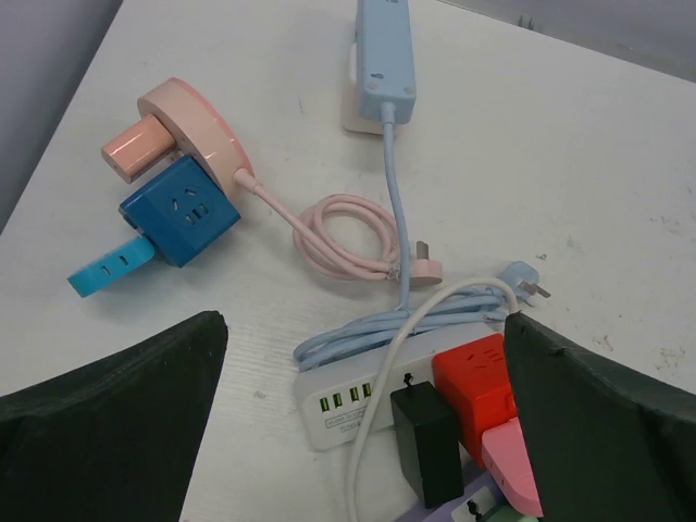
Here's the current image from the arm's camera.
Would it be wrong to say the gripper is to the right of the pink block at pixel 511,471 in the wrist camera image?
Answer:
Yes.
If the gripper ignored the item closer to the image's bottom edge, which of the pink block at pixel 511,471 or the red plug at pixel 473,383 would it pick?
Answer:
The red plug.
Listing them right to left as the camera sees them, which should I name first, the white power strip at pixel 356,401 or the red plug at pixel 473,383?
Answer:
The red plug.
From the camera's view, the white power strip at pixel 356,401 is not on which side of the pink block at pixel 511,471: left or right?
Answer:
Right.
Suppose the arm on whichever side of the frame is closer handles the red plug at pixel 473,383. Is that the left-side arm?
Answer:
No.
